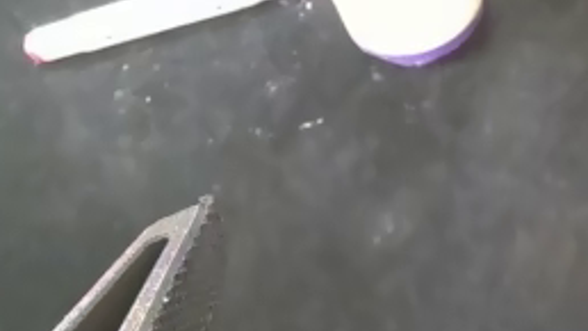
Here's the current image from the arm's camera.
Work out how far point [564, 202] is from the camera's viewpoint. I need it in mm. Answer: Roughly 273 millimeters.
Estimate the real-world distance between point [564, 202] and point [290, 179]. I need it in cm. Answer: approx 11.9 centimeters
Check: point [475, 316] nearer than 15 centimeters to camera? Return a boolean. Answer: False
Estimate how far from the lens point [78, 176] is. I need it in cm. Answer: Somewhere near 38.1 centimeters.
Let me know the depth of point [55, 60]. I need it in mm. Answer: That's 426 millimeters.
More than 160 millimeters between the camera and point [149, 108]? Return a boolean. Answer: True
